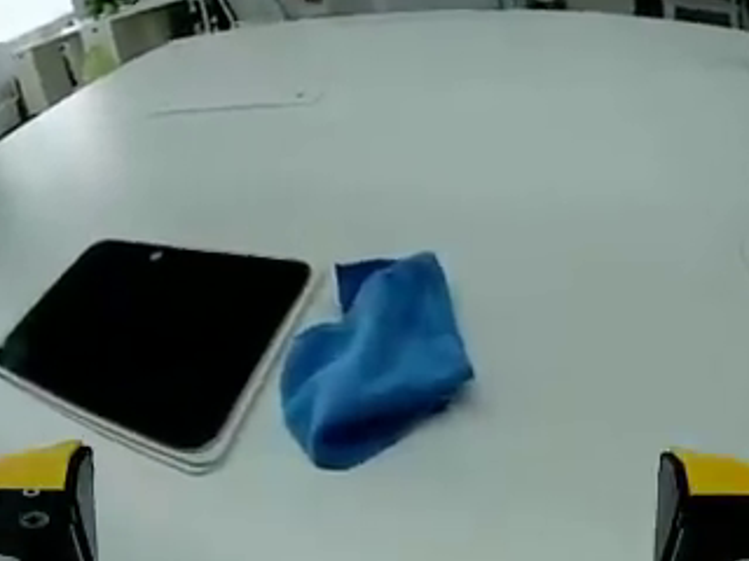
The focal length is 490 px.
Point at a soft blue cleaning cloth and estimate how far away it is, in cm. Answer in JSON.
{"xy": [366, 375], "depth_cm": 23.1}
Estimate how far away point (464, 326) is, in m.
0.28
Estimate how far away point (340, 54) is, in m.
0.81
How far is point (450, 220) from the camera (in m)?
0.36
